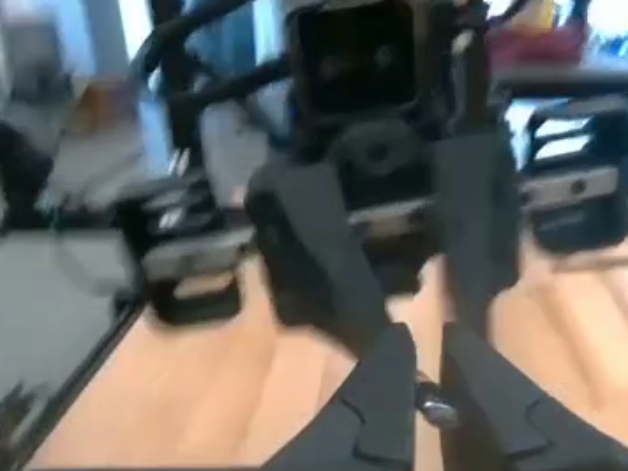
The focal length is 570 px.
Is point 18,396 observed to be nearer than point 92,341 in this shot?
Yes

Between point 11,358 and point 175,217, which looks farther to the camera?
point 11,358

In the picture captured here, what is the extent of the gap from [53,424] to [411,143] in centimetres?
38.0

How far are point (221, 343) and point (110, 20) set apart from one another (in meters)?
5.106

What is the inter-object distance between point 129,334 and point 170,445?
16.9 cm

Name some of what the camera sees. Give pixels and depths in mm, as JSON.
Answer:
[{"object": "slim makeup brush", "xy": [434, 406], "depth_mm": 88}]

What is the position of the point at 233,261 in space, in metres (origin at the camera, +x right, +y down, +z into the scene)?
(-0.029, 0.010, 0.214)

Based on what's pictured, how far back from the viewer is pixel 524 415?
67 mm

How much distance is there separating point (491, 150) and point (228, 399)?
0.341 meters

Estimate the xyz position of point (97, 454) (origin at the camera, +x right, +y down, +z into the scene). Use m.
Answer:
(-0.152, 0.155, 0.415)

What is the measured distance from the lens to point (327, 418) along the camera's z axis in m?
0.067

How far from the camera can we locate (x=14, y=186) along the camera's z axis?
78.6 centimetres

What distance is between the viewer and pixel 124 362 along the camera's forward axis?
1.702ft

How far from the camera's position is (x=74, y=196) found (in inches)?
33.21

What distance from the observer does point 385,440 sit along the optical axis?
0.062 m

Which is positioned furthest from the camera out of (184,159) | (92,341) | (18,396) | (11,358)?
(11,358)

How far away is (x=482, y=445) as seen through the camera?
0.067 metres

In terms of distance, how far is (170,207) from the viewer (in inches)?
8.23
